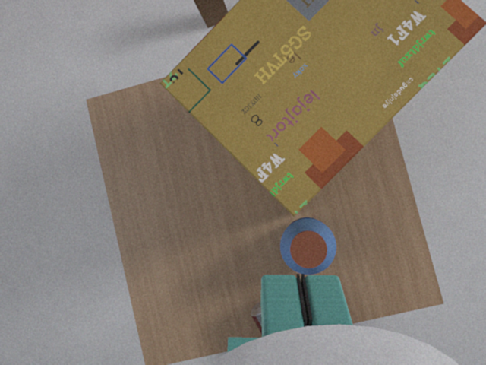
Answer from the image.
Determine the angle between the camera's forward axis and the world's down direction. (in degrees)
8
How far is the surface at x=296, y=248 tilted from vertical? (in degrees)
90
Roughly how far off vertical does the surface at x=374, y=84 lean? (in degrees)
90
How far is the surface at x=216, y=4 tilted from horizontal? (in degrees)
90
